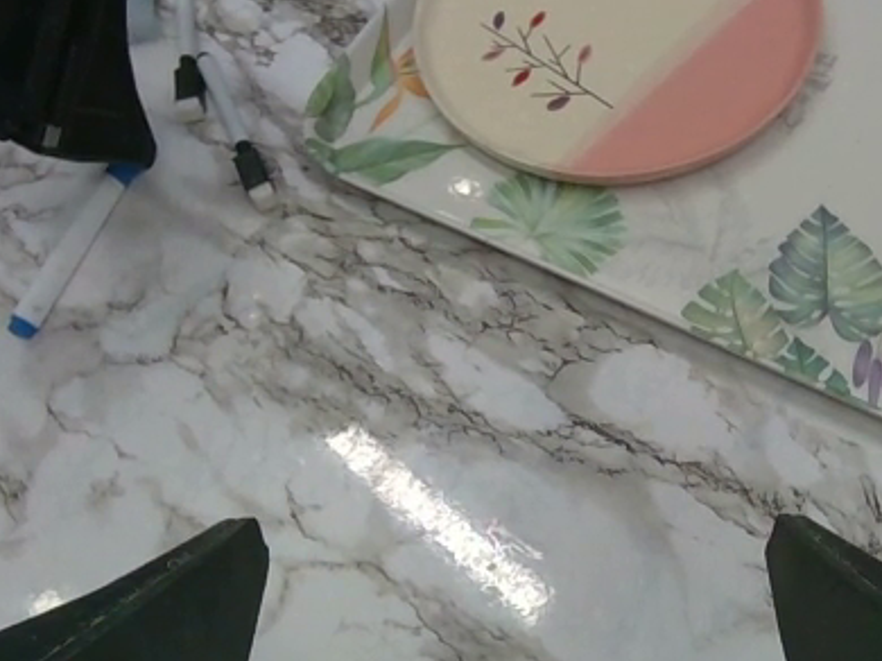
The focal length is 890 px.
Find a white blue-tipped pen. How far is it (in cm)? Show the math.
Position in the image: (32, 308)
Edge pixels: (17, 334), (128, 163)
Size in the image = sqrt((128 - 17)**2 + (334 - 163)**2) = 204 px
True size ~ 10.3 cm
Distance = focal length * true size / size in the image = 890 * 10.3 / 204 = 44.9 cm
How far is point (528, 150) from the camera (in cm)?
43.0
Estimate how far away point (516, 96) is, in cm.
44.5
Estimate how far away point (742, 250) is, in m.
0.41
